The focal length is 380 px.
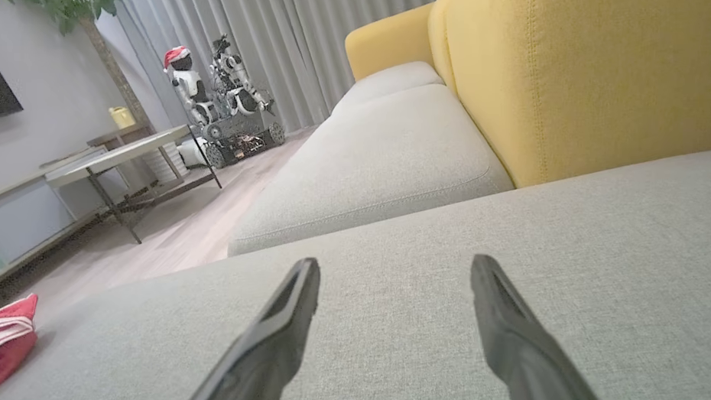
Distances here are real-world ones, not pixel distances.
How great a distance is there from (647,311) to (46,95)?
370.3 centimetres

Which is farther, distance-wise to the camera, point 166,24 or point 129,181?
point 166,24

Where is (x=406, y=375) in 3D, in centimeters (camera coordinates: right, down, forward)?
(3.4, 11.8, 24.2)

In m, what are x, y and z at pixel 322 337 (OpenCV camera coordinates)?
(-0.028, 0.113, 0.303)

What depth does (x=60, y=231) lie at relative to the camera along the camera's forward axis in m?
2.336

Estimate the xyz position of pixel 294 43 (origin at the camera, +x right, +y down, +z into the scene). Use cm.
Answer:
(-56.2, -145.5, 375.2)

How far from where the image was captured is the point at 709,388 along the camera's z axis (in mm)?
168

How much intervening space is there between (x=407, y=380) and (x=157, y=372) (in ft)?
0.790

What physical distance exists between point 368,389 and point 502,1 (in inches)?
21.87

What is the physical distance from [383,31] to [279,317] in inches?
116.10

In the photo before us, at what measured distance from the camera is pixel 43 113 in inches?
112.58

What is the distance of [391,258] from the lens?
1.248 feet

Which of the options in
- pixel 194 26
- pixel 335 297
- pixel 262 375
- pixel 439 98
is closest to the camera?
pixel 262 375

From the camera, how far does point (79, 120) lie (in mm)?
3128

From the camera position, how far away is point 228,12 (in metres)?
3.726

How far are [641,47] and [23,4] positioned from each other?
12.786ft

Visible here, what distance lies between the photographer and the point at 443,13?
1.534 meters

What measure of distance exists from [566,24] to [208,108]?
3.690 metres

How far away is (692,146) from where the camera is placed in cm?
49.3

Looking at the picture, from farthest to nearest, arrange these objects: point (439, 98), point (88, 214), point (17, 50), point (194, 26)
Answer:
point (194, 26)
point (17, 50)
point (88, 214)
point (439, 98)

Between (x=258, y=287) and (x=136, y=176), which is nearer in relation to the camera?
(x=258, y=287)

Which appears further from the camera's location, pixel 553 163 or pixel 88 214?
pixel 88 214

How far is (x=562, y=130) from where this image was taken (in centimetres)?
52.0
